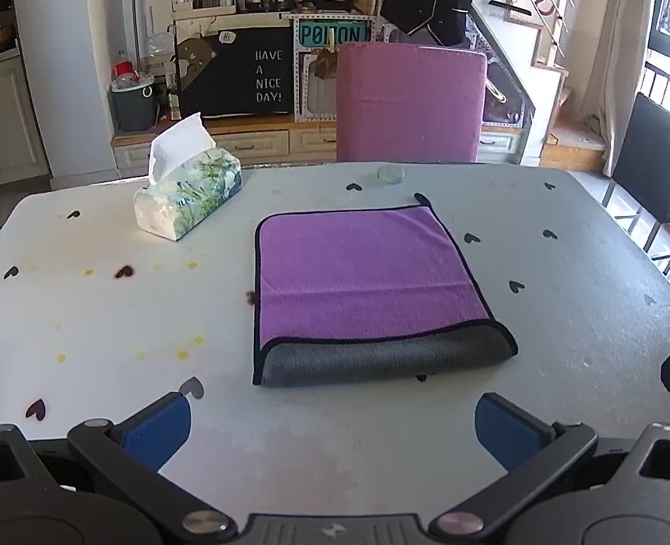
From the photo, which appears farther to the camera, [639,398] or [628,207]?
[628,207]

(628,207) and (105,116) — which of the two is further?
(628,207)

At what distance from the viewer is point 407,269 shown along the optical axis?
598 millimetres

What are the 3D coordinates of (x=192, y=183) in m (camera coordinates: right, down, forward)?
(-0.217, -0.137, 0.629)

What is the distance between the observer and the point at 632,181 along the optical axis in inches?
65.00

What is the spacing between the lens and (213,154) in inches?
26.70

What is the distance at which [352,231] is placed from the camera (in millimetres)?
656

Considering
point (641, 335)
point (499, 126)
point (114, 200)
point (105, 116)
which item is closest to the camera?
point (641, 335)

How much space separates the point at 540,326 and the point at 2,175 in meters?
2.895

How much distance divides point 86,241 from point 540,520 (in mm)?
725

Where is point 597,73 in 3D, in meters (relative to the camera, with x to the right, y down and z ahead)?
(1.966, -1.523, 2.553)

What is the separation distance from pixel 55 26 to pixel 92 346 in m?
2.091

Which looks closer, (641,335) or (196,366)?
(196,366)

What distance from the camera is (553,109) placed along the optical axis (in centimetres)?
236.2

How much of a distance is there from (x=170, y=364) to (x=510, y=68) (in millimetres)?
2440

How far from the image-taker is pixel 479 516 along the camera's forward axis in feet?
0.200

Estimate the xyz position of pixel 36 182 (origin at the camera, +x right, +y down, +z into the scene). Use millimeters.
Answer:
(-1861, -592, 2195)

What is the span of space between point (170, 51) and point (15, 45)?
3.114ft

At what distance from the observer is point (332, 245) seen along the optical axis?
0.627m

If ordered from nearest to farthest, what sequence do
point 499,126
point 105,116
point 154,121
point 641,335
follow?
point 641,335 < point 105,116 < point 154,121 < point 499,126

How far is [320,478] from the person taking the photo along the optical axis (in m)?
0.372

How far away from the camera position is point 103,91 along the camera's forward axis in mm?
1953

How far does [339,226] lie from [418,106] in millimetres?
1593
